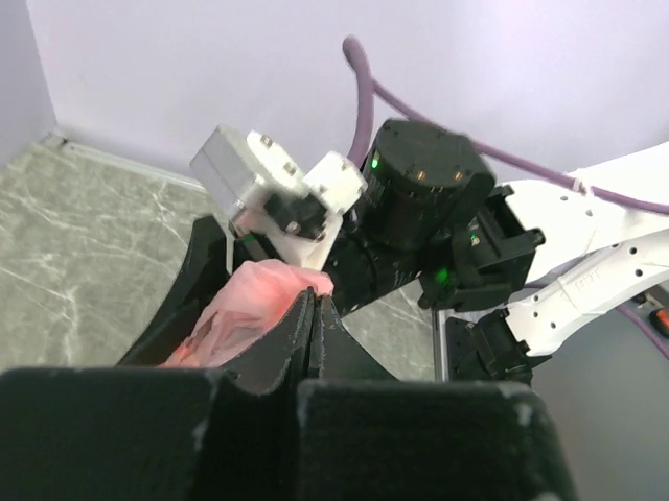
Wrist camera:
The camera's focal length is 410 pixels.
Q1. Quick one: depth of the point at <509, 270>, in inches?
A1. 10.9in

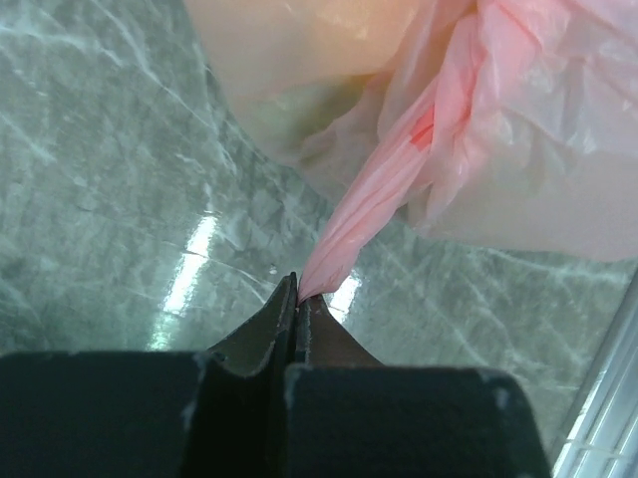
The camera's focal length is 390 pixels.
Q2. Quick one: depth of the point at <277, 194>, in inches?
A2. 9.8in

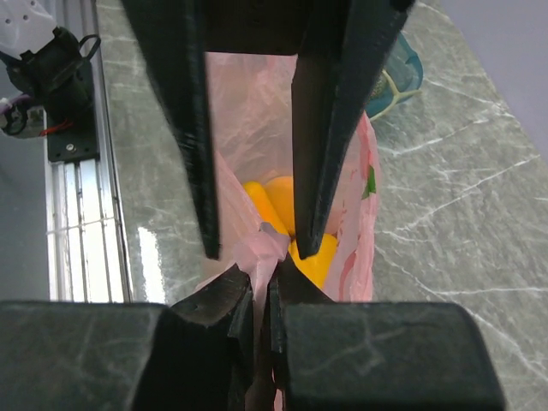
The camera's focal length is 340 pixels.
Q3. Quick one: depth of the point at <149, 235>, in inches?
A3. 18.5in

